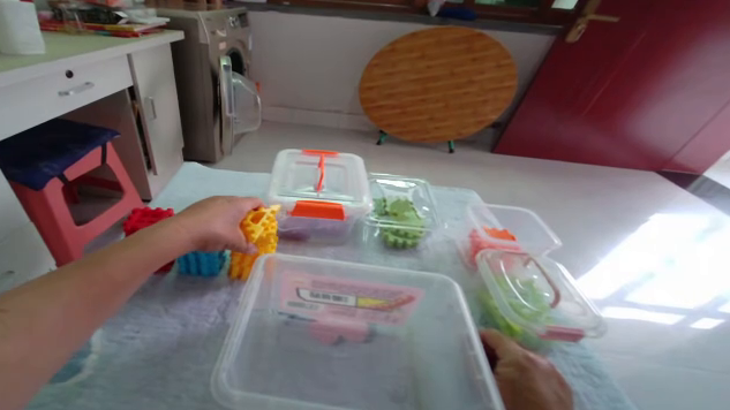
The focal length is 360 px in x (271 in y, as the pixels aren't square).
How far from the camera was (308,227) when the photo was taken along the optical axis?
0.552 m

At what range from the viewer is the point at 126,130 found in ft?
3.238

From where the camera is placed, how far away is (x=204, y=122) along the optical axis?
1.471 m

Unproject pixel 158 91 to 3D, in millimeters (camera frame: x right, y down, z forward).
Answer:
(-687, -502, 1043)

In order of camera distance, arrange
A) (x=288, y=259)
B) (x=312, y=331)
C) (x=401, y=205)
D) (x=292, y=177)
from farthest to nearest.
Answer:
(x=401, y=205) → (x=292, y=177) → (x=312, y=331) → (x=288, y=259)

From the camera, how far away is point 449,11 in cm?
181.7

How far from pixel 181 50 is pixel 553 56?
1780mm

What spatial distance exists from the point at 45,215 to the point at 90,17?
2.471 feet

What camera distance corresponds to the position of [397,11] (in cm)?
179.9

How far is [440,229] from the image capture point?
64.7 cm

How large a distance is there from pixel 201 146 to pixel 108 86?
0.809m

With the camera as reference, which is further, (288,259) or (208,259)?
(208,259)

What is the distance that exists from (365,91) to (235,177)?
154.2 centimetres

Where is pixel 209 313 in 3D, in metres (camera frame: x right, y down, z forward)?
(-0.181, 0.168, 0.419)

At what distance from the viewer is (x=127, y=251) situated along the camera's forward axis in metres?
0.263

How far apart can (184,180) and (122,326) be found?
35.1 centimetres

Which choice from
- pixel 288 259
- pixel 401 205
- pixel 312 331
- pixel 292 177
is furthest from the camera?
pixel 401 205

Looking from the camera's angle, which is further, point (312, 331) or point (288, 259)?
point (312, 331)

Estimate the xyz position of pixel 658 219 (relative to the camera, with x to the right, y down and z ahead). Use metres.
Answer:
(2.044, 0.100, 3.020)

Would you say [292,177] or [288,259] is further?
[292,177]

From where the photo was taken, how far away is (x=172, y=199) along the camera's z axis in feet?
1.894

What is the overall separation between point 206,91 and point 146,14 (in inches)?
16.85

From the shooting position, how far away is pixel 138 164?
1.133 metres
